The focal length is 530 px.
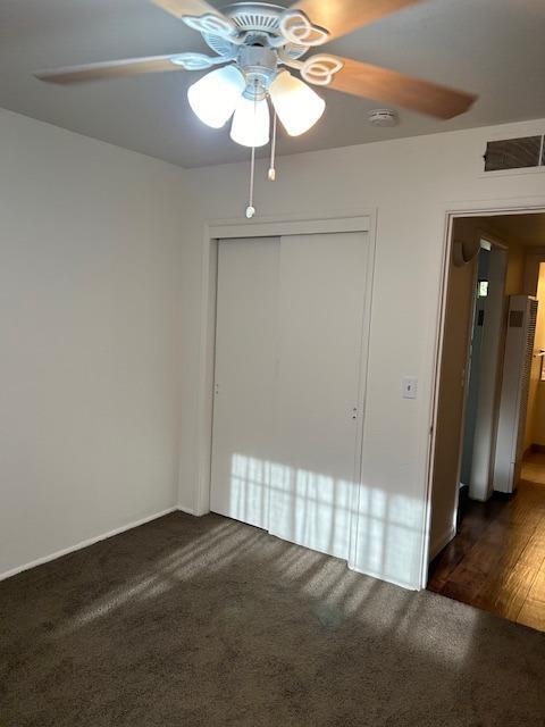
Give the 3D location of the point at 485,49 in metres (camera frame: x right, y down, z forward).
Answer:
(0.71, -1.05, 1.79)

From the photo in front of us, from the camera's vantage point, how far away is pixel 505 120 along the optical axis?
8.16 feet

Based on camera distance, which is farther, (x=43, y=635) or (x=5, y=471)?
(x=5, y=471)

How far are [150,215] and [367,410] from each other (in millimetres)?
1929

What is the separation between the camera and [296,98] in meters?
1.51

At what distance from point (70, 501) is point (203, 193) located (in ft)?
7.26

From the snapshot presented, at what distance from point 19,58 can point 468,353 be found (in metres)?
3.07

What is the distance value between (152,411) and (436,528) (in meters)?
2.06

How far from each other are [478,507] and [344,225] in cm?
270

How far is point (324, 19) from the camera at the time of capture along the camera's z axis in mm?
1226

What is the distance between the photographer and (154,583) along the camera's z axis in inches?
116

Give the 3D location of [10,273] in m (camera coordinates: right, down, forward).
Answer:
(-1.38, -0.48, 2.81)

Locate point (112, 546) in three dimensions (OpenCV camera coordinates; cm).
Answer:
(-100, 115, 335)

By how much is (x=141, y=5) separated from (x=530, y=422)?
5.96m

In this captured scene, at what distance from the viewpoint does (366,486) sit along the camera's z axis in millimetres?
3096

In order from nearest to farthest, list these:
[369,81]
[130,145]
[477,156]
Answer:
[369,81] < [477,156] < [130,145]

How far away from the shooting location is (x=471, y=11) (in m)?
1.56

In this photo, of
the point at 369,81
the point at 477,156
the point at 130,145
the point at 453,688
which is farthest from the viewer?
the point at 130,145

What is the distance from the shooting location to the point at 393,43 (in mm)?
1782

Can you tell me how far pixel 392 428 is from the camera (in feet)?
9.83

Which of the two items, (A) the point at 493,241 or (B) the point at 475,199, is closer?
(B) the point at 475,199

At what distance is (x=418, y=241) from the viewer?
9.37ft

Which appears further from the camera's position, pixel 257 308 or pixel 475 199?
pixel 257 308
